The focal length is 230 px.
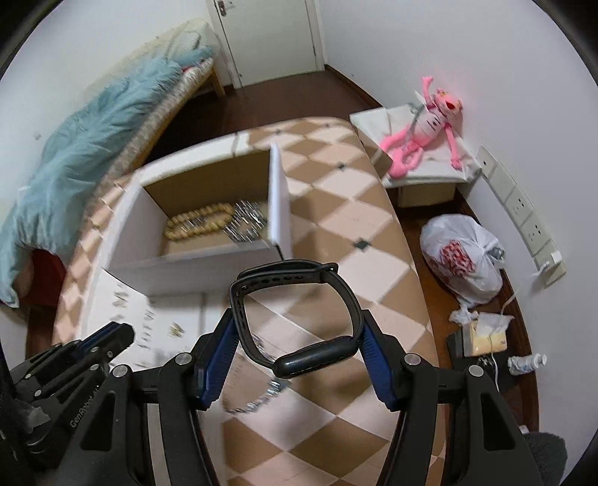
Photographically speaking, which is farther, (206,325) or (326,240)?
(326,240)

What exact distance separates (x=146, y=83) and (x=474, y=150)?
1.343 m

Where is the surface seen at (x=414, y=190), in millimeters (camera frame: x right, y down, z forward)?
(360, -197, 622)

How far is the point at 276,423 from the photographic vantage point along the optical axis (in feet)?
0.487

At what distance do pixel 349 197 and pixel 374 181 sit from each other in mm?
44

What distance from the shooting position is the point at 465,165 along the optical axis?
0.558 m

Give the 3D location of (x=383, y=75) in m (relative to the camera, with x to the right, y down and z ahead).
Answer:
(0.459, -0.955, 0.888)

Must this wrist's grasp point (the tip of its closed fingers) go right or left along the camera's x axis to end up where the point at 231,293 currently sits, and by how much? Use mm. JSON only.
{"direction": "left", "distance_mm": 36}

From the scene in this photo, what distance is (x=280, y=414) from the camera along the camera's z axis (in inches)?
5.99

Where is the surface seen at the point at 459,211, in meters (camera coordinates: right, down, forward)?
(0.590, -0.155, 0.674)

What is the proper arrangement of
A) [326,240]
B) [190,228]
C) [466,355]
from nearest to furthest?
1. [326,240]
2. [190,228]
3. [466,355]

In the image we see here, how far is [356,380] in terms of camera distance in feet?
0.518

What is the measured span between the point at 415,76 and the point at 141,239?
106.7 centimetres

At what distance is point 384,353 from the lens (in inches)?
3.04

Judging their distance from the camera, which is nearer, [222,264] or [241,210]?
[222,264]

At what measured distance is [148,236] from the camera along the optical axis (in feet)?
0.796

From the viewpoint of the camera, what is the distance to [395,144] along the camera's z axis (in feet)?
2.170

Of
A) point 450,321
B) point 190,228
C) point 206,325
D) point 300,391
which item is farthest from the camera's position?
point 450,321

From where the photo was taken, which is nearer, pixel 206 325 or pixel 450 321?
pixel 206 325

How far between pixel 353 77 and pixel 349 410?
1.873 metres

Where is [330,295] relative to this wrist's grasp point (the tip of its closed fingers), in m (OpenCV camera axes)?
(0.028, 0.000, 0.069)

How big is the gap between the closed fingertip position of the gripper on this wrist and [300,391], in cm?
7.9

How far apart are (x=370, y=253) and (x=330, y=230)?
1.88 inches

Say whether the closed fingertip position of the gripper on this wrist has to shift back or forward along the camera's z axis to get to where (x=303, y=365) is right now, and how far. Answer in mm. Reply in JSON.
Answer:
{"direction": "back", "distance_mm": 40}

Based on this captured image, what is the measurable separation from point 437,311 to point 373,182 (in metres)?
0.513

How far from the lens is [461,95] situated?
459 mm

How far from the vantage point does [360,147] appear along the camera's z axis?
30.1 centimetres
